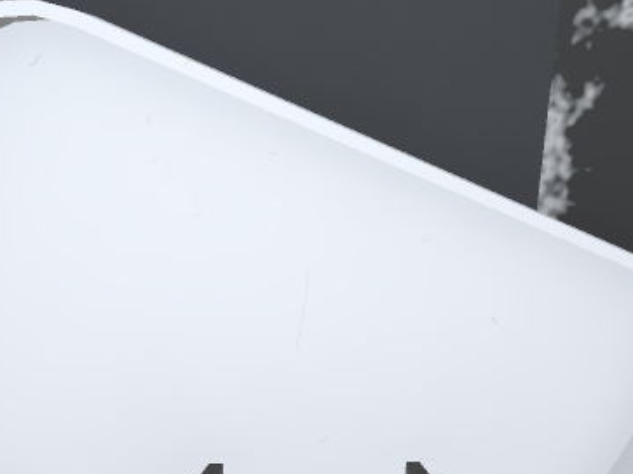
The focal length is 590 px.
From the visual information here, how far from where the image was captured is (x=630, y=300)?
0.132 m

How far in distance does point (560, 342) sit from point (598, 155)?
0.138ft

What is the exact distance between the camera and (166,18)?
4.47 inches

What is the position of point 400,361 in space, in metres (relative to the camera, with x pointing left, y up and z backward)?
(-0.019, -0.028, -0.132)

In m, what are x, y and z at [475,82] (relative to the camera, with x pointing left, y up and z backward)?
(-0.032, 0.031, -0.120)

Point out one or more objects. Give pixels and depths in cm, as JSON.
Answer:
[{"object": "tray", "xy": [238, 325], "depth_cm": 12.8}]

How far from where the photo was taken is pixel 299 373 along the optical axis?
0.132 m

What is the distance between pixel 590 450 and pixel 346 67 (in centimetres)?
10.7

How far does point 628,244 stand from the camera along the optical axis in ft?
0.433

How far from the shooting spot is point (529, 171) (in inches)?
4.95

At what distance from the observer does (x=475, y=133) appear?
0.403ft

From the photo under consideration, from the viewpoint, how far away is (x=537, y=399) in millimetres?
137

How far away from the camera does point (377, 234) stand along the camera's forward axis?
4.89 inches
